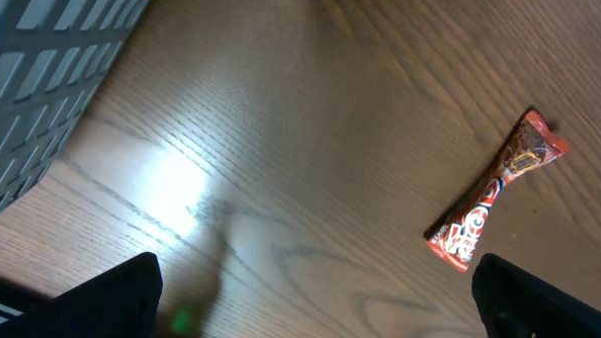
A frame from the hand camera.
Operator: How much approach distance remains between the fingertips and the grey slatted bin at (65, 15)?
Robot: 92mm.
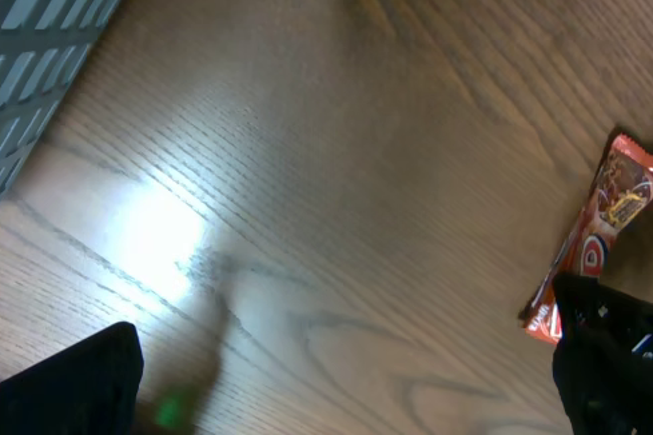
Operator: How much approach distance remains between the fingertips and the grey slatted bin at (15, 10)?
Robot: 92mm.
